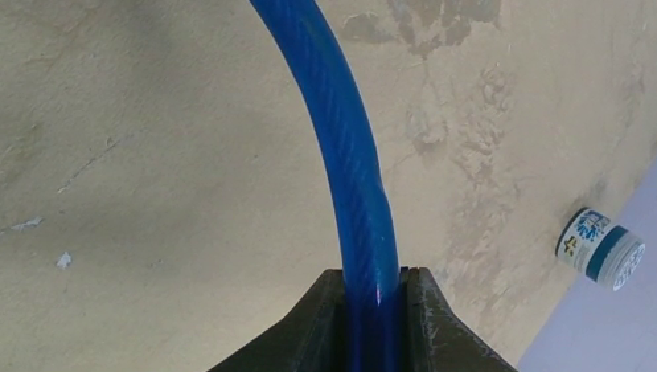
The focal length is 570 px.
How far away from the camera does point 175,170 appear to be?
23.1cm

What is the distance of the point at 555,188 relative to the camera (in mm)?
499

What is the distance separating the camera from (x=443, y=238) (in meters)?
0.406

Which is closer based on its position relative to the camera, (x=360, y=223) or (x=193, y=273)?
(x=360, y=223)

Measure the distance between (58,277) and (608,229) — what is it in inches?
19.97

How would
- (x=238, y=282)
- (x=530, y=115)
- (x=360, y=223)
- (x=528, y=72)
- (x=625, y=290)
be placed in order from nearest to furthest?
(x=360, y=223)
(x=238, y=282)
(x=528, y=72)
(x=530, y=115)
(x=625, y=290)

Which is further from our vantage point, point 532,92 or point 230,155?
point 532,92

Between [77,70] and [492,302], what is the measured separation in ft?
1.455

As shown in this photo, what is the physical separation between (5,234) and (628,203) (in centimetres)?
70.0

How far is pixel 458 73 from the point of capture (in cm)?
31.7

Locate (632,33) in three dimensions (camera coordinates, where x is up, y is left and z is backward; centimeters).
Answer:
(12.9, -25.7, -44.8)

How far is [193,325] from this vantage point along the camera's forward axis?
0.281 metres

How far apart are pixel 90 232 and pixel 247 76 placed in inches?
3.22

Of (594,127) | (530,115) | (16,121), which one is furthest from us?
(594,127)

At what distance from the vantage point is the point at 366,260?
0.115 meters

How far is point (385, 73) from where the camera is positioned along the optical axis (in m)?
0.279

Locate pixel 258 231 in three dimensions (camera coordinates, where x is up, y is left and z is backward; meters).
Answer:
(-0.021, 0.032, -0.277)

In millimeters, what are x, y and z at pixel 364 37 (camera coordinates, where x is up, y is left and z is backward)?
(67, -17, -259)

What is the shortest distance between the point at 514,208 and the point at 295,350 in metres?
0.404

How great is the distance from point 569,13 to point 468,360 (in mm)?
346

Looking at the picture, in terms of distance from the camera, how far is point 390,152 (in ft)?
1.029

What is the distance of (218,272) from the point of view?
27.5cm

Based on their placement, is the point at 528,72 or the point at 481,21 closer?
the point at 481,21
